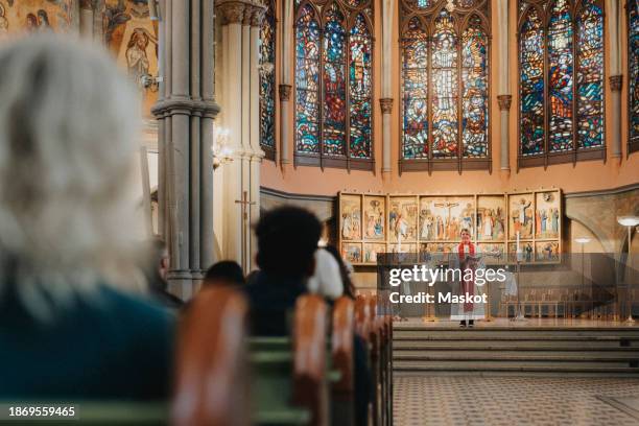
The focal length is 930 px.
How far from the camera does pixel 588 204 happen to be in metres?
22.9

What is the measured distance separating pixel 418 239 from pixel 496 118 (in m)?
4.19

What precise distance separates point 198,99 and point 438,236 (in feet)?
43.4

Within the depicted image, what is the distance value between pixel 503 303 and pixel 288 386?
55.6ft

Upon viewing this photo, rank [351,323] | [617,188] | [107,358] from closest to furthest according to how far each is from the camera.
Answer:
1. [107,358]
2. [351,323]
3. [617,188]

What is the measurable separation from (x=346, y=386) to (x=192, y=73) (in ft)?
32.9

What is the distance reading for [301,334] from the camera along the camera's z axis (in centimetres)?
144

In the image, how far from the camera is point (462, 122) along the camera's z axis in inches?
1006

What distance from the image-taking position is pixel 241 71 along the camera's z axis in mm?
19125

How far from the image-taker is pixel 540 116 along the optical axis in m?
24.6

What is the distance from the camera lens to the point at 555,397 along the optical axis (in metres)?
11.5

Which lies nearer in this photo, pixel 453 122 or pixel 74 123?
pixel 74 123

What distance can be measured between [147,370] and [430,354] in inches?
556

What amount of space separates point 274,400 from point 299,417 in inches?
23.7

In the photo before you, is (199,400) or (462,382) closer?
(199,400)

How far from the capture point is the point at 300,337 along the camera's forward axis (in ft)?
4.67

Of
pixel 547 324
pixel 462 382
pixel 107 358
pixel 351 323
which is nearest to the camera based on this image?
pixel 107 358

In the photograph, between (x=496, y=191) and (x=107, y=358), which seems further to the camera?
(x=496, y=191)

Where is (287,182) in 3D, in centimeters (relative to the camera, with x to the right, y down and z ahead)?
(-81, -78, 2348)

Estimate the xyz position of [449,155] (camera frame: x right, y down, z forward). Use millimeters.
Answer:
(3578, -1595, 25469)

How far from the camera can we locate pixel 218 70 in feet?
62.9

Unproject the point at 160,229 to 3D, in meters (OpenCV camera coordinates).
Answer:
(-2.02, 0.21, 11.74)

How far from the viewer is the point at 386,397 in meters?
6.18
